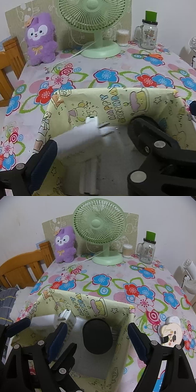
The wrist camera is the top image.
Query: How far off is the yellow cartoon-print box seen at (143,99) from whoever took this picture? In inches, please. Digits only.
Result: 7.0
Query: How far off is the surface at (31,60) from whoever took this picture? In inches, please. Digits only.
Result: 17.7
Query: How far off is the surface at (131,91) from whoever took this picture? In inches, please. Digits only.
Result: 6.8
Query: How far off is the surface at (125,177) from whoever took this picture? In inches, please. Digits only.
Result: 6.4
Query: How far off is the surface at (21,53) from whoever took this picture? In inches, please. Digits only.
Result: 18.9
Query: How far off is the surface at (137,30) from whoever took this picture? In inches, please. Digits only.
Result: 20.0
